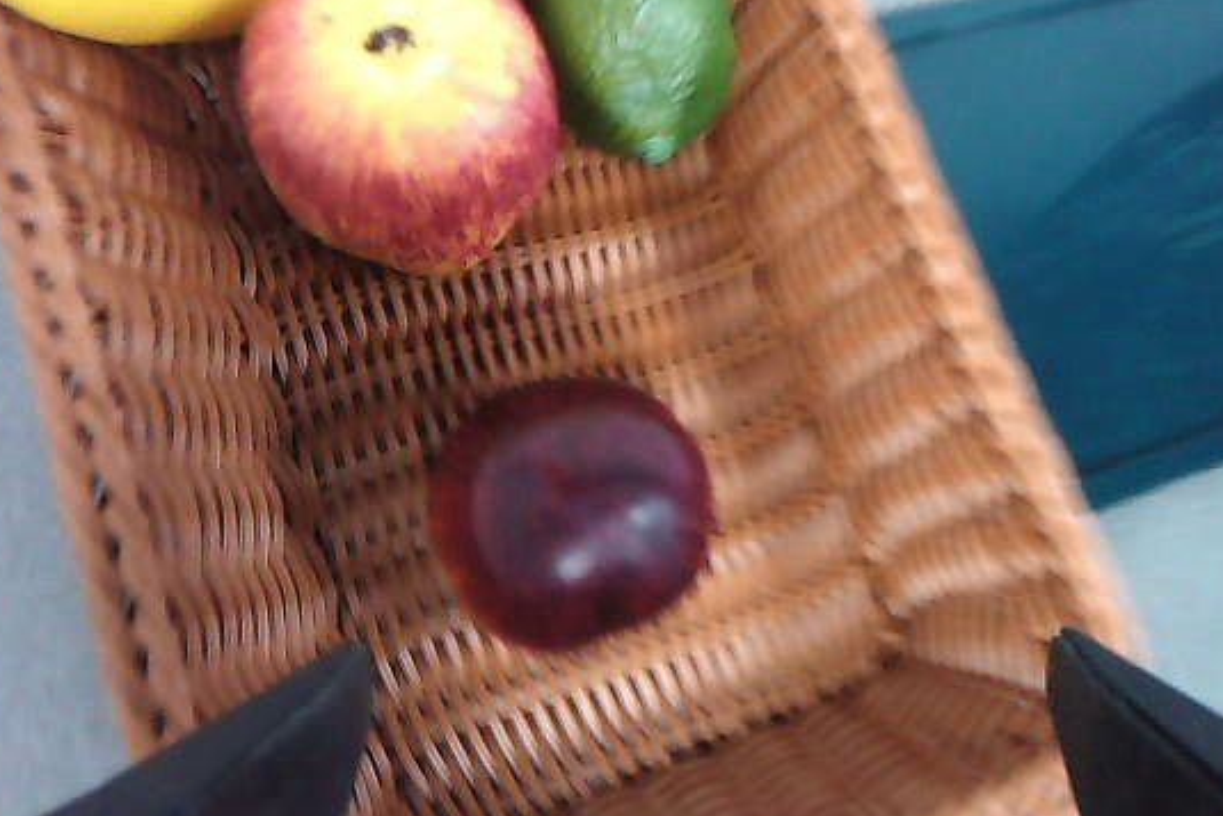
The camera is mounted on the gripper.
- What's the distance from my viewpoint to the green fruit at [634, 3], in cm? Return JSON.
- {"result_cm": 24.5}
- I'm about to grab the dark maroon plum at [570, 510]. How wide is it, in cm? Return JSON.
- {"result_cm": 6.1}
- The red-yellow apple at [401, 97] from the wicker basket at [904, 552], distance, in cm? Return JSON.
- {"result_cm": 15.9}
- Q: distance between the dark maroon plum at [570, 510] and the green fruit at [634, 3], in cm? Return JSON.
- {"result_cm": 12.3}
